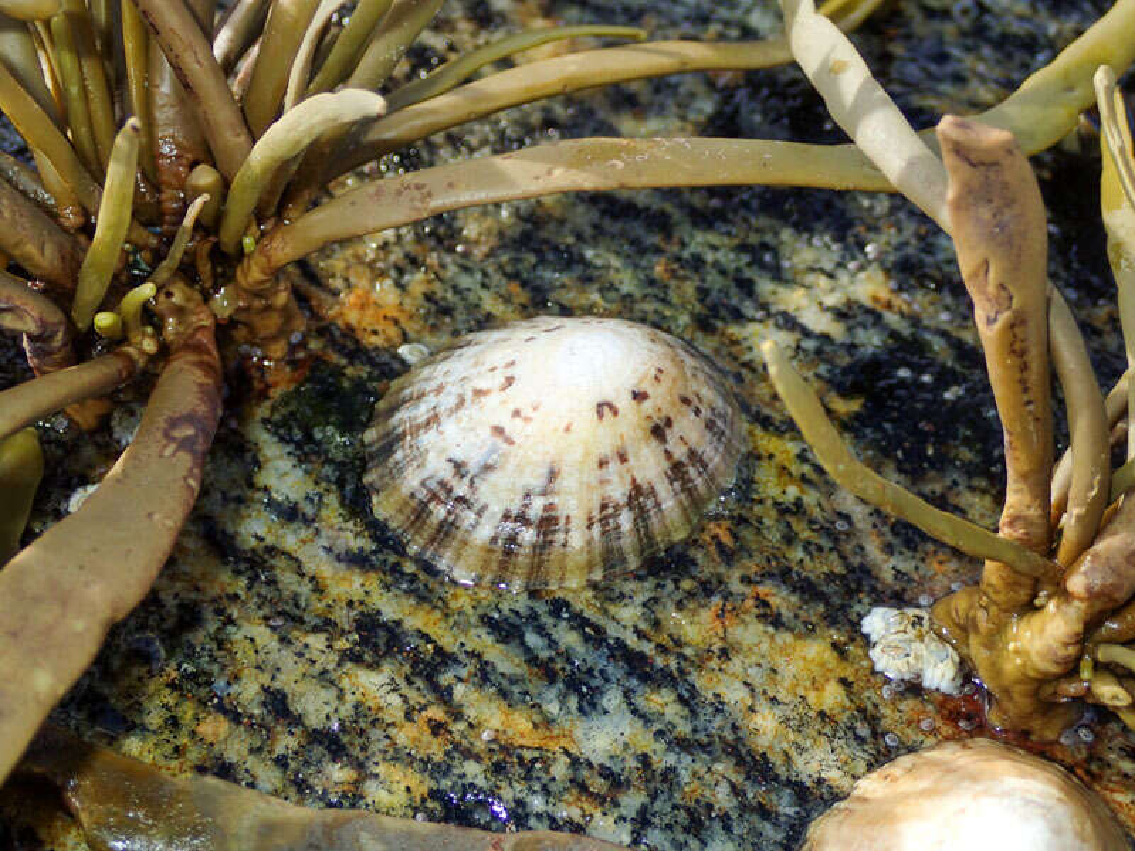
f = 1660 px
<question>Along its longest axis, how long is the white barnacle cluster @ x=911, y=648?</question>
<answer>0.5 inches</answer>
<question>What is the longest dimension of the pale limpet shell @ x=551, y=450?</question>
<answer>1.6 inches</answer>
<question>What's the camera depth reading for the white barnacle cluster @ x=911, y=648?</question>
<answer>6.7 inches</answer>
